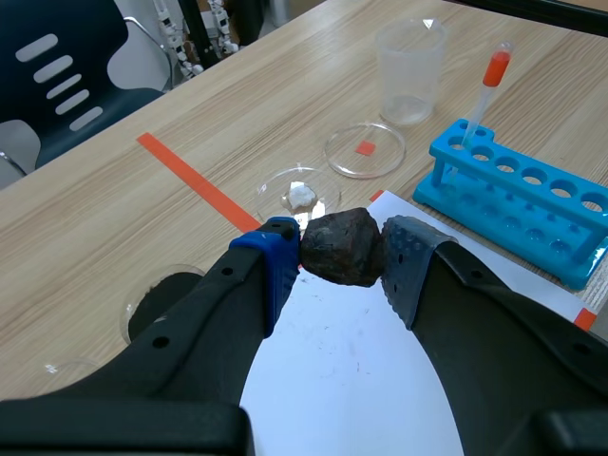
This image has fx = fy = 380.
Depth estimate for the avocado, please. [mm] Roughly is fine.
not in frame
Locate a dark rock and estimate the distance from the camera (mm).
x=344, y=243, 135 millimeters
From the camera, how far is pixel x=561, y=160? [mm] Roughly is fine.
391 millimeters
